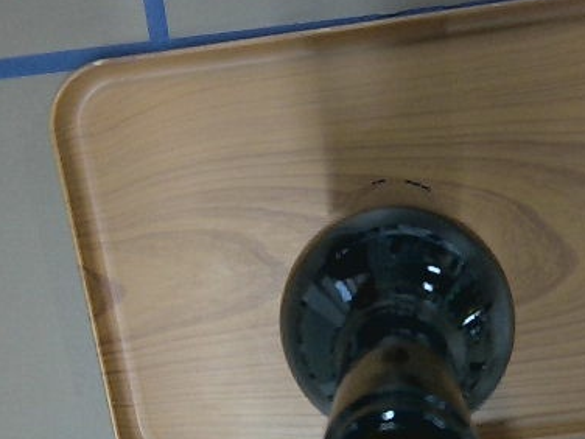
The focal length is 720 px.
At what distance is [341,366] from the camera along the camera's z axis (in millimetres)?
187

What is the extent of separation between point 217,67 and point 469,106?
126 mm

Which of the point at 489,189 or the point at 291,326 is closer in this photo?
the point at 291,326

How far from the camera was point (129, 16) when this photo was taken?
371 mm

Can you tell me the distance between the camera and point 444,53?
351mm

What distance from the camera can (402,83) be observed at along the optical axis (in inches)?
14.00

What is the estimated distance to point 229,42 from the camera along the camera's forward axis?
359 millimetres

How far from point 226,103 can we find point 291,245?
0.078m

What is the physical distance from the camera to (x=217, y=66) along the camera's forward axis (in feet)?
1.202

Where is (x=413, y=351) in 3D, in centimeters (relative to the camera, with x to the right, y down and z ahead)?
(2.7, 3.0, 16.2)

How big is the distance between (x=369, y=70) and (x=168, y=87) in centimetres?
10.0

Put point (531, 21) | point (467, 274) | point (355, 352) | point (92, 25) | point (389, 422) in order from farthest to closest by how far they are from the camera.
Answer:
point (92, 25) > point (531, 21) > point (467, 274) > point (355, 352) > point (389, 422)

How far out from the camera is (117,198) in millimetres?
381

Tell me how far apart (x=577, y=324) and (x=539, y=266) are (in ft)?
0.123

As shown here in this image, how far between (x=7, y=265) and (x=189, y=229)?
99 mm

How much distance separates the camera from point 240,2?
1.192ft

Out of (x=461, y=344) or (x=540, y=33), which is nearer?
(x=461, y=344)

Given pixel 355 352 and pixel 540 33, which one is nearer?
pixel 355 352

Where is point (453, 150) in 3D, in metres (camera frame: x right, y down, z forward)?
(0.081, -0.035, 0.357)

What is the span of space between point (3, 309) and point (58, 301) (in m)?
0.030

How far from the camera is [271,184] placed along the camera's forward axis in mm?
371

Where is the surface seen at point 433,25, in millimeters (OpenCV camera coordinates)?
(69, -94, 349)

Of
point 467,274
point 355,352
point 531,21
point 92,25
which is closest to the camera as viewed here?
point 355,352
